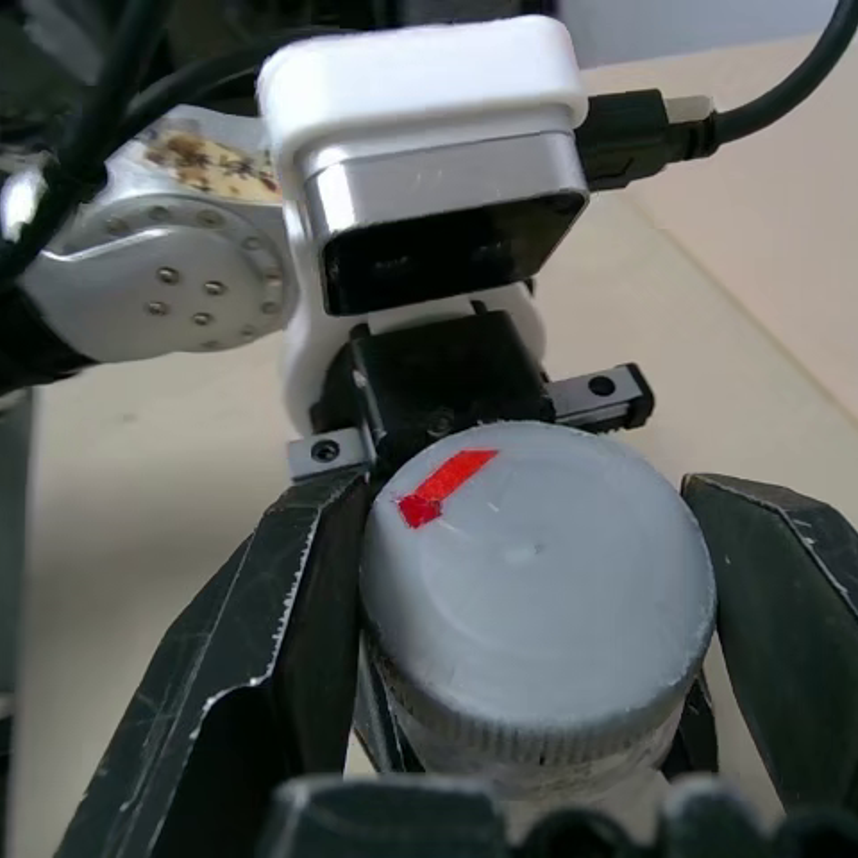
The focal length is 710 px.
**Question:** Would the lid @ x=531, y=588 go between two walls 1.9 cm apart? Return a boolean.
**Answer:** false

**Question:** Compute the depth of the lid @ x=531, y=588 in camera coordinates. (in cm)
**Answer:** 8.7 cm

